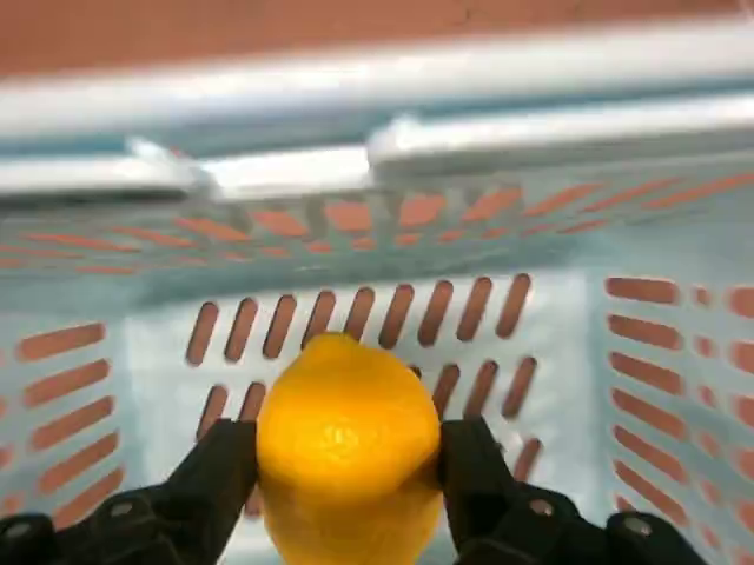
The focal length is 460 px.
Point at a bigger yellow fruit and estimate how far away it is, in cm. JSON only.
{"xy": [349, 424], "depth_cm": 11.7}
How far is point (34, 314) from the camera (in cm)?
19.0
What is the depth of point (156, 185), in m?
0.08
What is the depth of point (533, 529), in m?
0.09
